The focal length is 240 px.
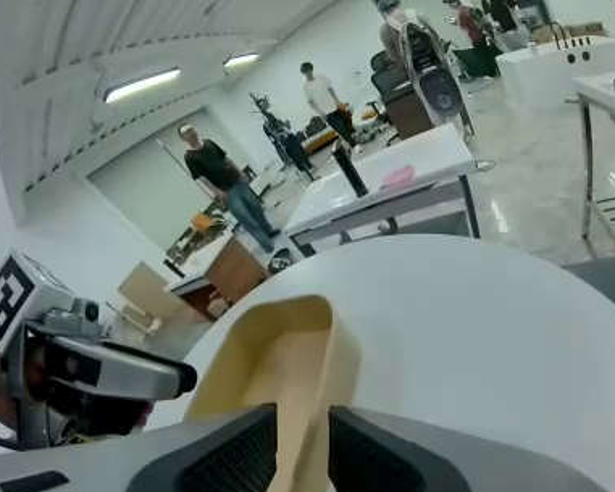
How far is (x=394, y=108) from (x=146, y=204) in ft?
12.554

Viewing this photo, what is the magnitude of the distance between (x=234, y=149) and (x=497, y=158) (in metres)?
5.253

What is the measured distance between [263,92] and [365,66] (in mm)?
2228

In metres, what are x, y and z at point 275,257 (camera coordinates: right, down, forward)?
(-0.317, 0.108, 2.387)

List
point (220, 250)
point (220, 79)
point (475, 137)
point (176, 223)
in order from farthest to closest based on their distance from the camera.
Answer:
point (220, 79)
point (176, 223)
point (475, 137)
point (220, 250)

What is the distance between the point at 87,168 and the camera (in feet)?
9.574

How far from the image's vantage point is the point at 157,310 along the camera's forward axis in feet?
10.404

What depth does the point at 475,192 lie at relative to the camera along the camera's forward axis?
1.621m

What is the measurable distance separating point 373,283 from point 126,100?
4.294m

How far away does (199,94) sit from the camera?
4899mm

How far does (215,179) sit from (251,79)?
377.5 cm

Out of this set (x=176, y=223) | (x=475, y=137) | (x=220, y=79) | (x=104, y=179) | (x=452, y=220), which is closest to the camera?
(x=452, y=220)

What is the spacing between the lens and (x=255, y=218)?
3.133m

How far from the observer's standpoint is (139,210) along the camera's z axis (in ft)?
11.521

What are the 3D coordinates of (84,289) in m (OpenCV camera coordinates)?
(-2.987, 0.466, 2.536)

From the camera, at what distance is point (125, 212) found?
331.1cm

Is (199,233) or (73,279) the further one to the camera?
(199,233)

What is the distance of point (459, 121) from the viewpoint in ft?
6.812

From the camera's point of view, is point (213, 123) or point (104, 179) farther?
point (213, 123)

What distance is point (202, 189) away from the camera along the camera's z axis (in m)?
4.647

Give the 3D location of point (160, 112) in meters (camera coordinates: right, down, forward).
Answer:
(-2.751, -2.666, 4.089)

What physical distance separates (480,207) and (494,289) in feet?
5.674

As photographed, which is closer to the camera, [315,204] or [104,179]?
[315,204]
